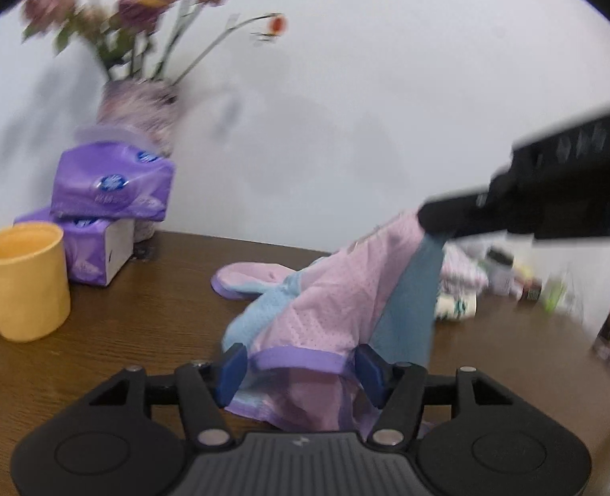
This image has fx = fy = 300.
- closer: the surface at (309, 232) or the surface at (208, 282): The surface at (208, 282)
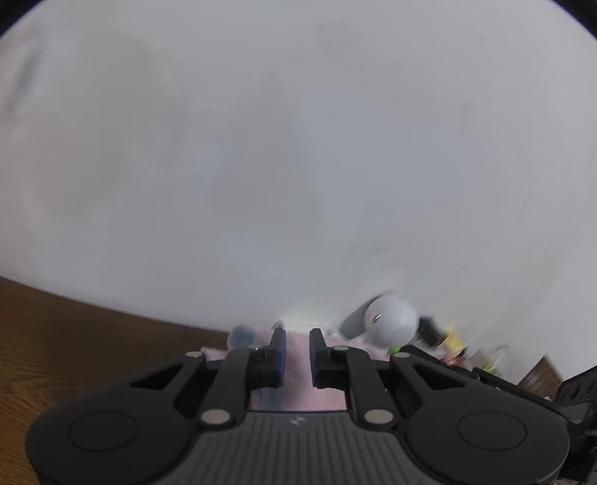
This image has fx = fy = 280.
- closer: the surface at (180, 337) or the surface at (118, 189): The surface at (118, 189)
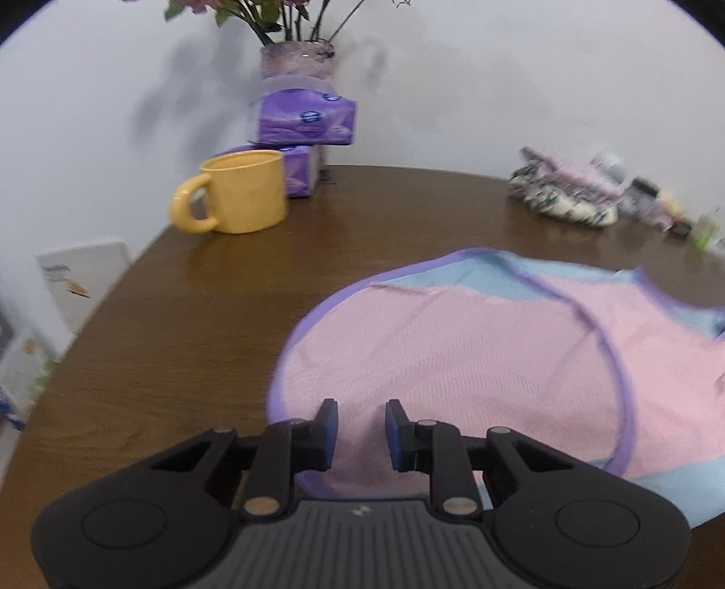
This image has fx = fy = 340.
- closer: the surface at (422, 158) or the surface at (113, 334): The surface at (113, 334)
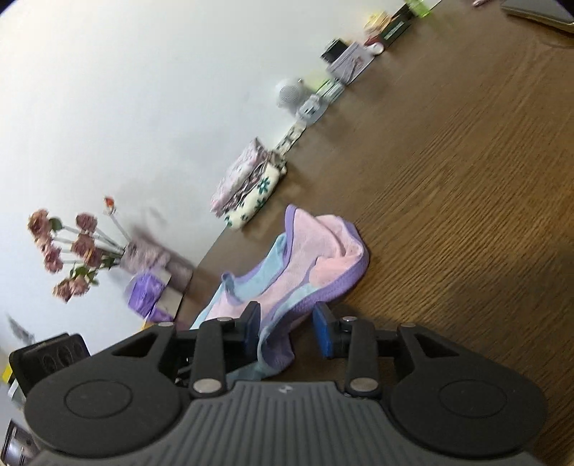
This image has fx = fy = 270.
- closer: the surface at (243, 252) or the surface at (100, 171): The surface at (243, 252)
